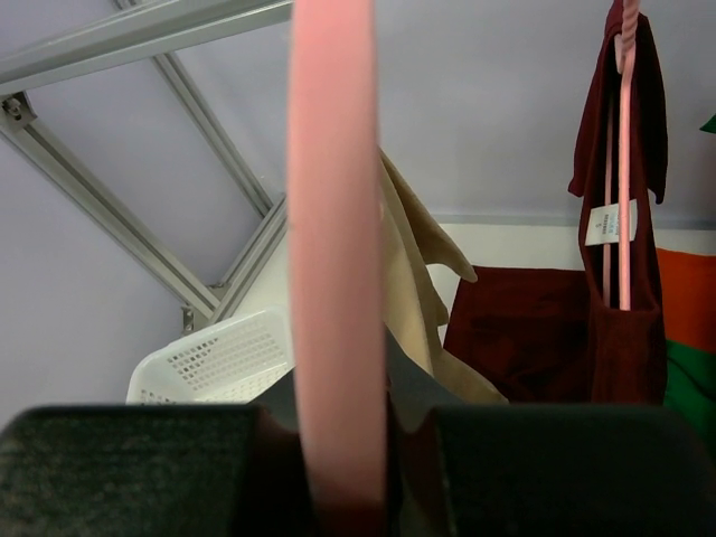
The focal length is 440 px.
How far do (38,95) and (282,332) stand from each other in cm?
46.2

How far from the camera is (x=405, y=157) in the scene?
74.6 cm

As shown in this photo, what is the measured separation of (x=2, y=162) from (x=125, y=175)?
0.608 ft

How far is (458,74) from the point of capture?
58.8cm

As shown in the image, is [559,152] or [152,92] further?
[152,92]

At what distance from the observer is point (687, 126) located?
1.756ft

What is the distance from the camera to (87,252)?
63.0 cm

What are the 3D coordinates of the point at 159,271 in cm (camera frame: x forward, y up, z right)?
(68.9, 0.3, -32.1)

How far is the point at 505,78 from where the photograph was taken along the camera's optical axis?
0.57 meters

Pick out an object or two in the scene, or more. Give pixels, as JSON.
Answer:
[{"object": "pink hanger", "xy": [332, 224]}]

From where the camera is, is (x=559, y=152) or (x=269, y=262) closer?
(x=559, y=152)

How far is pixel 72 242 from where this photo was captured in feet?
2.00

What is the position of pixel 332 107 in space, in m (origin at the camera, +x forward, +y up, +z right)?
(0.054, 0.020, -0.004)

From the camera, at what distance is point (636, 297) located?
230mm

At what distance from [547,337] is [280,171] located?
60.2 centimetres

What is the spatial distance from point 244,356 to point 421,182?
0.42 meters

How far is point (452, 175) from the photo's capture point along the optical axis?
73.8cm

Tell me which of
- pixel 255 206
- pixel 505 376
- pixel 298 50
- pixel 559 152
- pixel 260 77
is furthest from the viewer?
pixel 255 206
